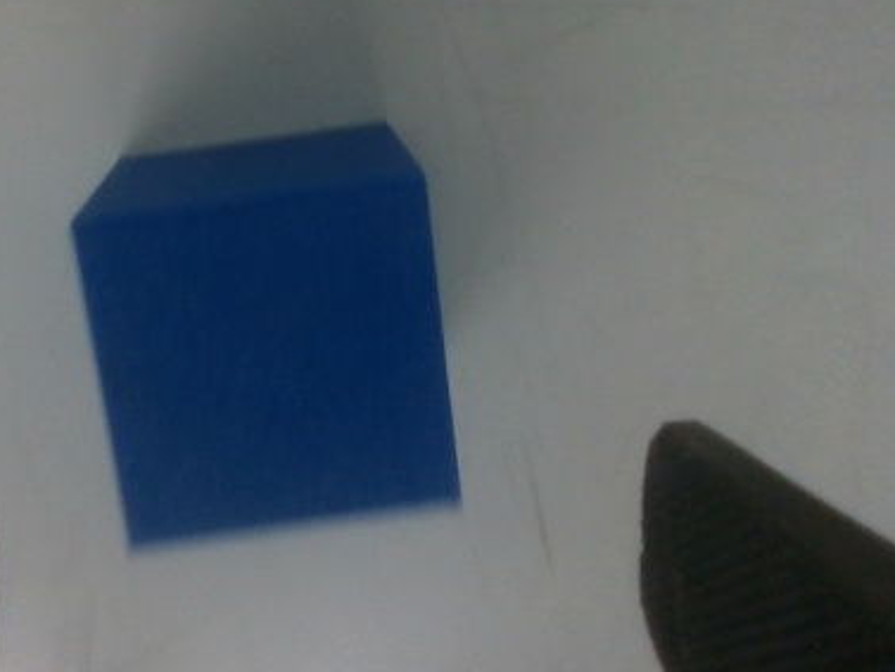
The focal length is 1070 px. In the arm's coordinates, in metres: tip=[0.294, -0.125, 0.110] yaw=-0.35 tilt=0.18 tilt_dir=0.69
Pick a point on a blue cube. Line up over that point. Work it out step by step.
Blue cube: at (271, 340)
Spot straight below the gripper: (301, 429)
Offset right in the image ≈ -0.004 m
Offset up in the image ≈ 0.013 m
Image right, in the arm's axes = (cos(yaw), sin(yaw)) = (cos(-0.35), sin(-0.35)) = (0.939, -0.343)
Image up, in the arm's axes = (-sin(yaw), cos(yaw)) = (0.343, 0.939)
Move = offset right * image right + offset up * image up = -0.004 * (0.939, -0.343) + 0.013 * (0.343, 0.939) = (0.001, 0.014) m
Goal = tip + move = (0.294, -0.125) + (0.001, 0.014) = (0.295, -0.111) m
Length of the move = sqrt(0.001^2 + 0.014^2) = 0.014 m
Lined up before moving (within 0.02 m)? 0.014 < 0.02, so yes
